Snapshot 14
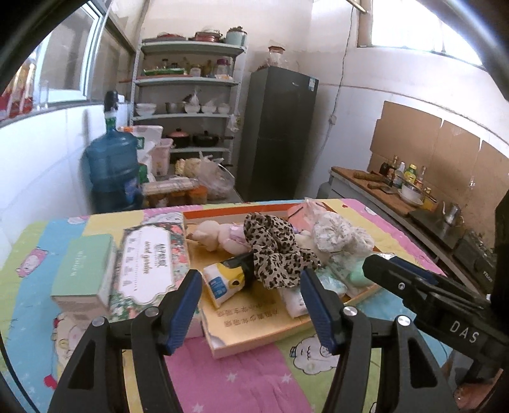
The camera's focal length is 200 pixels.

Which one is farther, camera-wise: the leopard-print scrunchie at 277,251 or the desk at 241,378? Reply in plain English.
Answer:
Given the leopard-print scrunchie at 277,251 and the desk at 241,378, the farther one from the lens is the leopard-print scrunchie.
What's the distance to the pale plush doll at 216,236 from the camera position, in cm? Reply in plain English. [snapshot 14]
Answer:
The picture puts the pale plush doll at 216,236 at a depth of 26.1 cm.
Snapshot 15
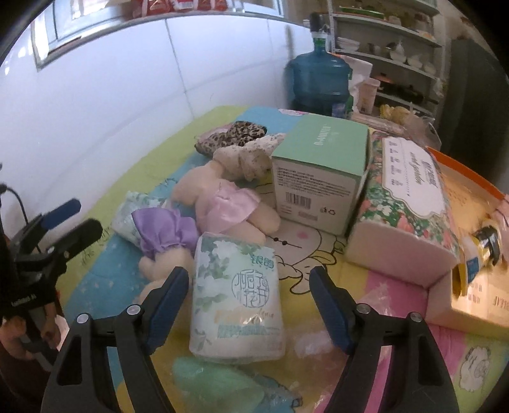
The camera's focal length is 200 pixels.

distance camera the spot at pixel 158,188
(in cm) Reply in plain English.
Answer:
From the lens, the spot at pixel 158,188 is about 23.9 cm away.
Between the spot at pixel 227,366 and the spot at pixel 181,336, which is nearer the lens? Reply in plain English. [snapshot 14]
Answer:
Measured from the camera, the closer of the spot at pixel 181,336 and the spot at pixel 227,366 is the spot at pixel 181,336.
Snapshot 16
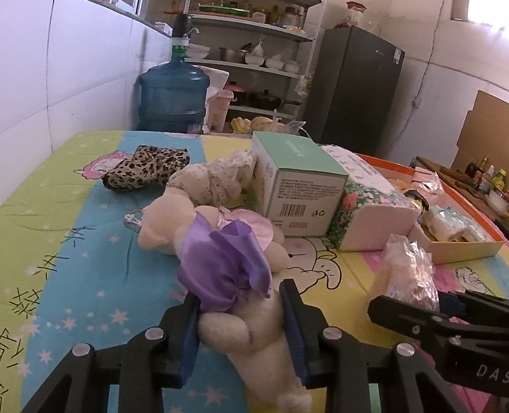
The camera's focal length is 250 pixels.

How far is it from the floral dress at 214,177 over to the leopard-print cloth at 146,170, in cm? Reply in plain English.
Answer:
The distance from the floral dress at 214,177 to the leopard-print cloth at 146,170 is 8.1 cm.
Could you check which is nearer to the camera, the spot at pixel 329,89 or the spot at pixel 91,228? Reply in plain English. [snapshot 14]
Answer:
Of the spot at pixel 329,89 and the spot at pixel 91,228, the shallower in depth is the spot at pixel 91,228.
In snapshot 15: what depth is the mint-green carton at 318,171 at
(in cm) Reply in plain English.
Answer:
The mint-green carton at 318,171 sits 12.0 cm from the camera.
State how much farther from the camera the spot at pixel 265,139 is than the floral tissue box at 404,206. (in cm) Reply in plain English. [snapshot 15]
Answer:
Subtracting the depth of the floral tissue box at 404,206 from that of the spot at pixel 265,139 gives 6.3 cm.
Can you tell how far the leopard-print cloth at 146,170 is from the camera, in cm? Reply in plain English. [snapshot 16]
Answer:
The camera depth at the leopard-print cloth at 146,170 is 22.3 cm.
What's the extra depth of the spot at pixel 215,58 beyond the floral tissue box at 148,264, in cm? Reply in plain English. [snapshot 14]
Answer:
Relative to the floral tissue box at 148,264, the spot at pixel 215,58 is further back by 132.8 cm.
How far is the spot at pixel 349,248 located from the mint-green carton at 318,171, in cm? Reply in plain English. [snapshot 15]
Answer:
Measured point to point, the spot at pixel 349,248 and the mint-green carton at 318,171 are 5.8 cm apart.
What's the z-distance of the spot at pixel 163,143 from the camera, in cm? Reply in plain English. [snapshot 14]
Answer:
As far as I can tell, the spot at pixel 163,143 is 117.0 cm from the camera.
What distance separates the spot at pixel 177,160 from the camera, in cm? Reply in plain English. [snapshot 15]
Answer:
The range from the camera to the spot at pixel 177,160 is 27.8 cm.
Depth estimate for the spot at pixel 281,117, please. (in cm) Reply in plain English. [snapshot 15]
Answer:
The camera depth at the spot at pixel 281,117 is 32.0 cm.
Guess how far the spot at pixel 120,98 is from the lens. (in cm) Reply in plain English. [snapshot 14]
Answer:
The spot at pixel 120,98 has a depth from the camera of 97.7 cm.
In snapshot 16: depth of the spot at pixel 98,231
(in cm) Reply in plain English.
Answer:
The camera's distance to the spot at pixel 98,231 comes out to 17.4 cm.
